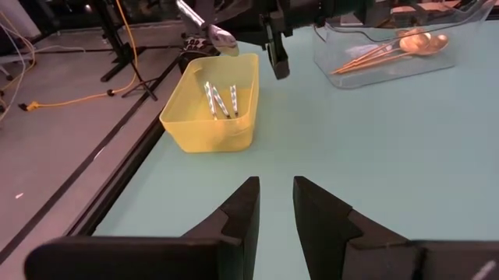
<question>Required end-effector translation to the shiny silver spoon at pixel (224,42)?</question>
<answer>left 4.4 cm; up 6.5 cm; forward 22.7 cm</answer>
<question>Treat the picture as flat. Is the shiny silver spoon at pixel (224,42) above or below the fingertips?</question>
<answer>above</answer>
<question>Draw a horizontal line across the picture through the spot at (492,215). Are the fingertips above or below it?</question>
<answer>above</answer>
